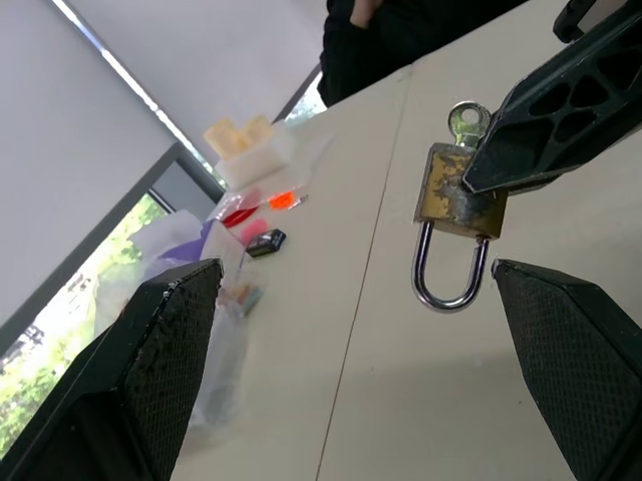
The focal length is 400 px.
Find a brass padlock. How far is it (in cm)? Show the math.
Pixel: (451, 209)
Edges: (437, 309), (484, 108)
Size in the image = √((484 − 437)² + (309 − 108)²) = 206 px
Physical size ≈ 5.9 cm
Distance from the camera = focal length × physical size / size in the image = 400 × 5.9 / 206 = 11.5 cm
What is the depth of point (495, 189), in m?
0.10
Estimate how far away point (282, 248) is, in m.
0.45
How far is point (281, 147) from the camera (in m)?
0.66
